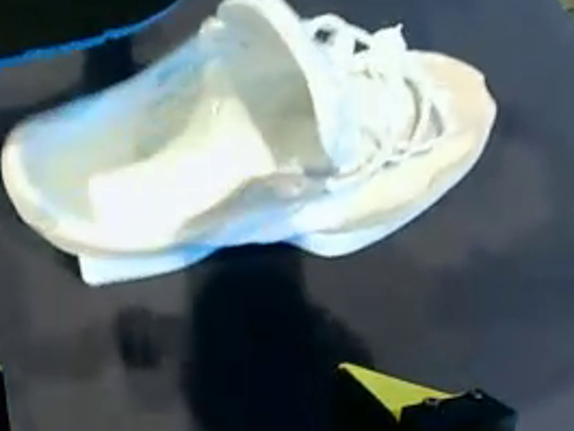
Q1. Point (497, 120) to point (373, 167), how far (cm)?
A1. 18.1 centimetres

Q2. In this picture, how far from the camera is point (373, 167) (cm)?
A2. 20.5 centimetres

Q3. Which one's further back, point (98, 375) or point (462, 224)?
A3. point (462, 224)

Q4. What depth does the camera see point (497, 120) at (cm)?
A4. 32.4 centimetres

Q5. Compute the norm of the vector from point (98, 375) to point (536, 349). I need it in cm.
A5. 30.5 centimetres

